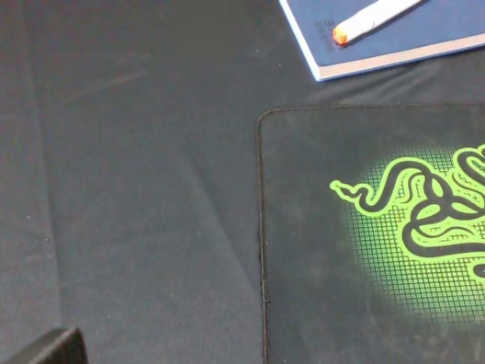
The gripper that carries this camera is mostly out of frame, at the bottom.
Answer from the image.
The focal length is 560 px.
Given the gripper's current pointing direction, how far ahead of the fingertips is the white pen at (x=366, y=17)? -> Estimated 420 mm.
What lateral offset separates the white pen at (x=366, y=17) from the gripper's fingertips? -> Approximately 58 mm right.
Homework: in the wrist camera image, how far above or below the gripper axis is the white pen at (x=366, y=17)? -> Just 49 mm up.
